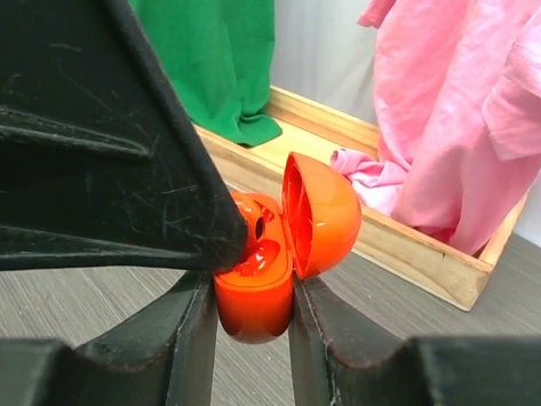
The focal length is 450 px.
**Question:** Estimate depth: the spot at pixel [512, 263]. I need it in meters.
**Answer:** 0.527 m

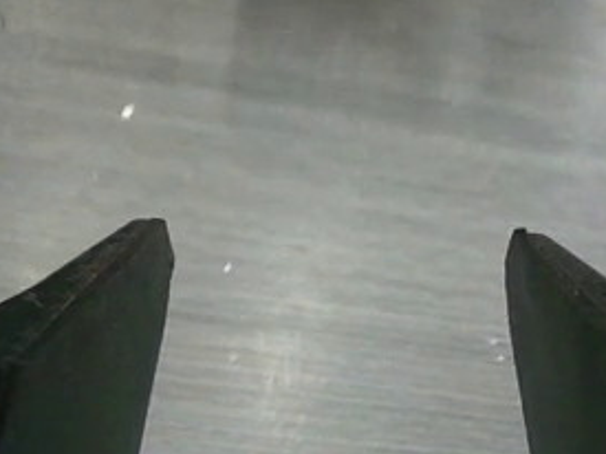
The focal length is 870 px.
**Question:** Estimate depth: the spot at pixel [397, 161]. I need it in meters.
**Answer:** 0.179 m

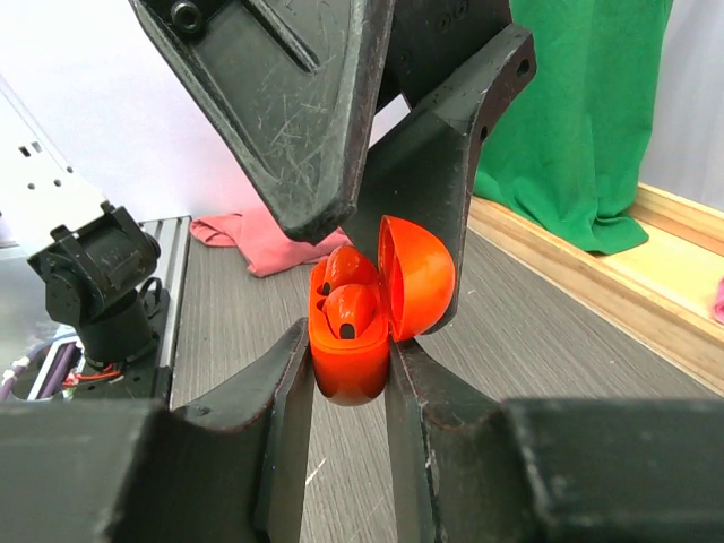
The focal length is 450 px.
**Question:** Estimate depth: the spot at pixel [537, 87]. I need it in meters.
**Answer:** 0.555 m

